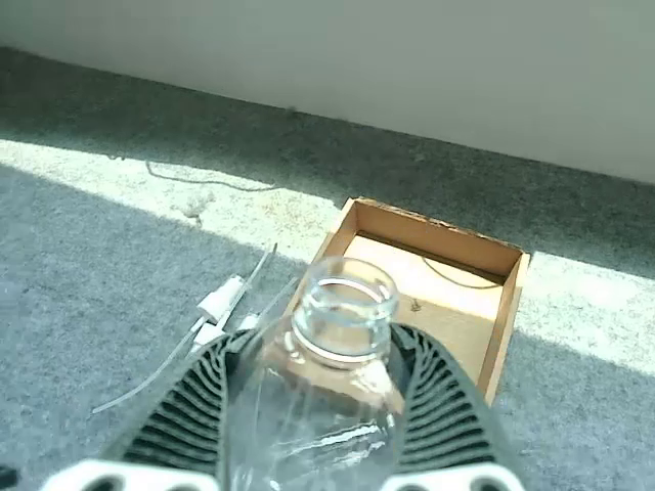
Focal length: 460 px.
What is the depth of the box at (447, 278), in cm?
36.9
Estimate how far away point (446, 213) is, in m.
0.436
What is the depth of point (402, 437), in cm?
8.9
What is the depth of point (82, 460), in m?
0.322
